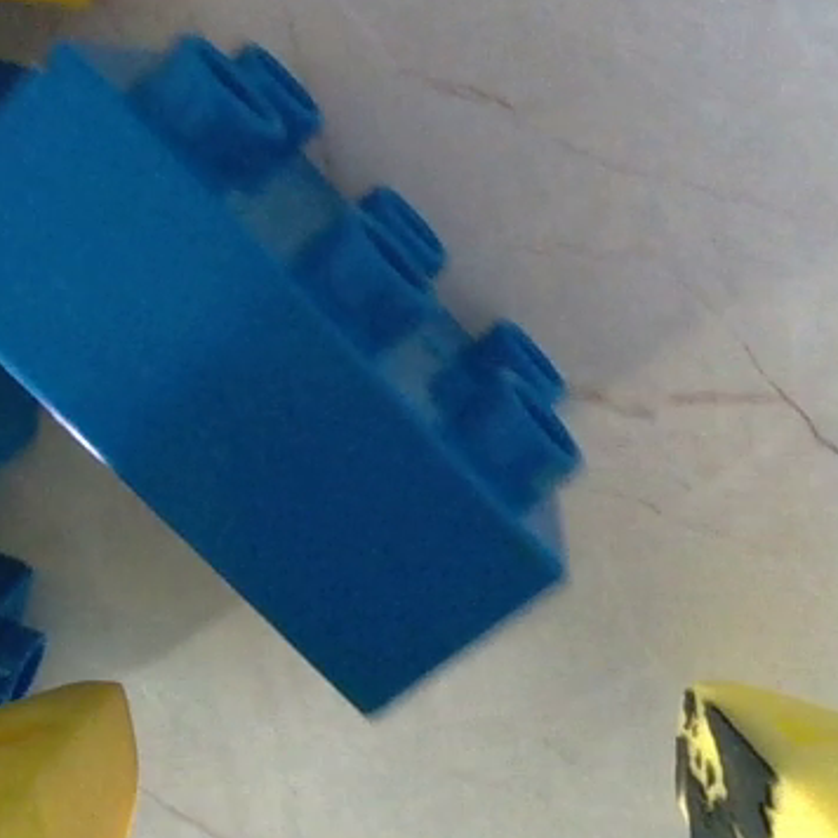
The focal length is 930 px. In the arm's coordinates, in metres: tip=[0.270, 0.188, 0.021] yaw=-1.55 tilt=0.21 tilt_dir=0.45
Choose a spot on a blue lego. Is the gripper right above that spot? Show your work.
Blue lego: at (236, 380)
Spot straight below the gripper: (411, 670)
Offset right in the picture ≈ -0.009 m
Offset up in the picture ≈ 0.043 m
Picture right, in the arm's axes = (cos(yaw), sin(yaw)) = (cos(-1.55), sin(-1.55)) = (0.021, -1.000)
Picture up, in the arm's axes = (-sin(yaw), cos(yaw)) = (1.000, 0.021)
Move = offset right * picture right + offset up * picture up = -0.009 * (0.021, -1.000) + 0.043 * (1.000, 0.021) = (0.043, 0.010) m
New position = tip + move = (0.270, 0.188) + (0.043, 0.010) = (0.313, 0.198) m
Distance to move = sqrt(0.043^2 + 0.010^2) = 0.044 m
Lined up (within 0.02 m)? 0.044 >= 0.02, so no
